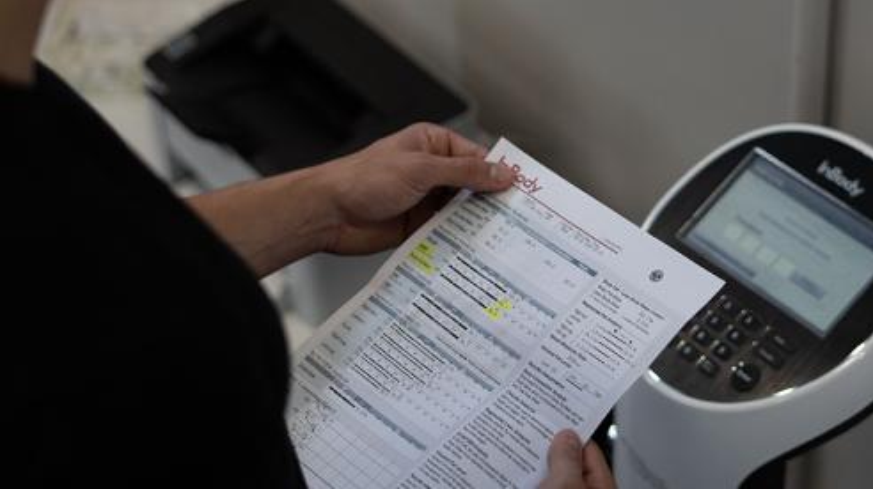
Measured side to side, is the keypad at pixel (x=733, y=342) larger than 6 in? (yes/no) No.
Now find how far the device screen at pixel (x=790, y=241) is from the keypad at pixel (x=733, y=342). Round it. ~4 in.
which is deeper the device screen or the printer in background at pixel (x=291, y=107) The printer in background.
